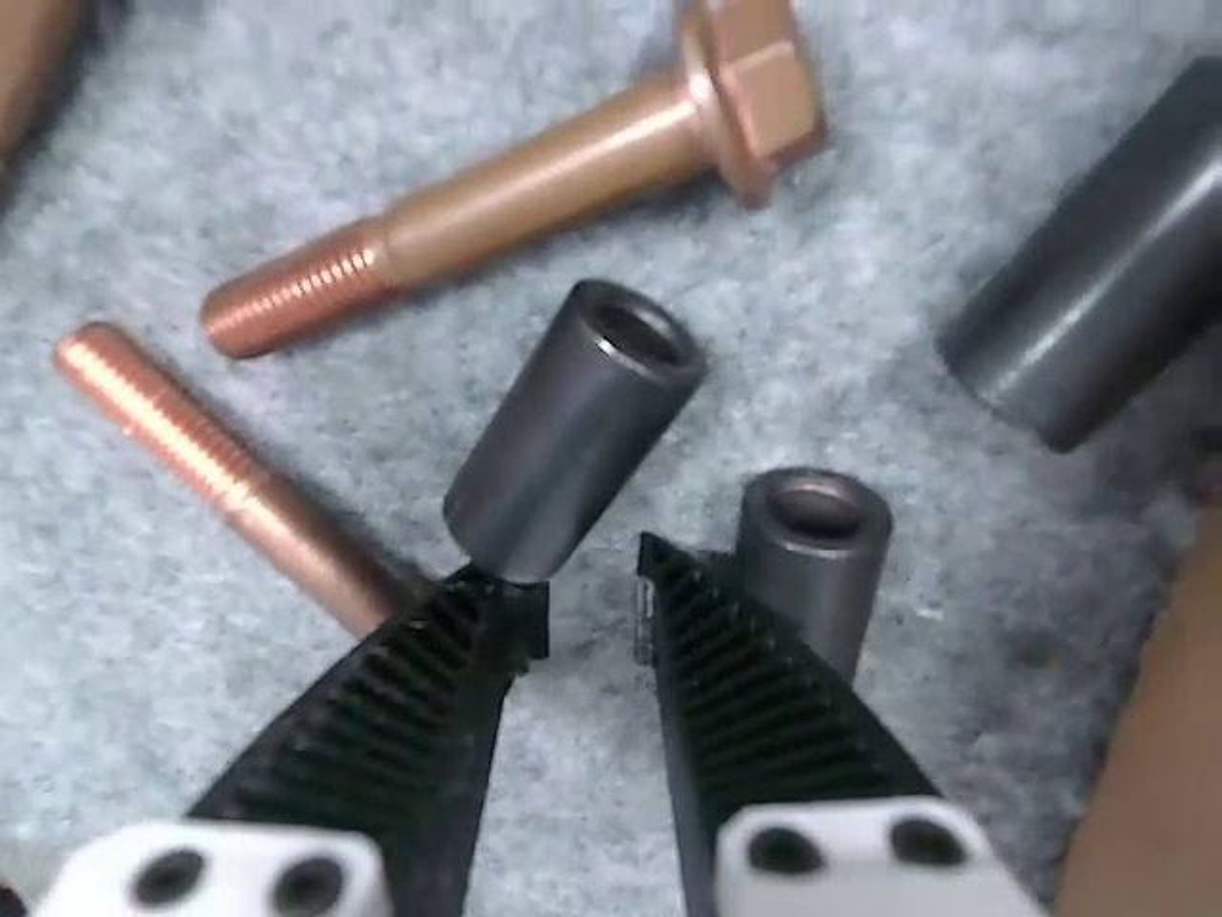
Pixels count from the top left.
Q: A guess about which side of the long bolt located at (516, 203) the upright sleeve located at (810, 543) is on turned out incorrect. Which side was guessed, right or left?
A: Left
Q: Suppose the frame gets spun around a half turn. Would the tilted sleeve located at (575, 430) then be to the left or right of the upright sleeve located at (810, 543)?
A: Right
